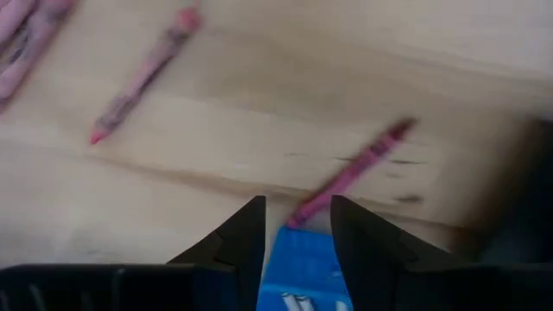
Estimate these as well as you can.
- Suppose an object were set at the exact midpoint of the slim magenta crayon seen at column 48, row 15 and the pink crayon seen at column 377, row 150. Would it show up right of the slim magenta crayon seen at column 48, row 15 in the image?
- Yes
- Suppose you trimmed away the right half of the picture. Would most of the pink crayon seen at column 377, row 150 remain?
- No
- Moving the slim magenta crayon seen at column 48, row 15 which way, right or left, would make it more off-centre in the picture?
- Left
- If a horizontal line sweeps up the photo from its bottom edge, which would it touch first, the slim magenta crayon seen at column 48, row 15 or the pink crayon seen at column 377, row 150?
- The pink crayon
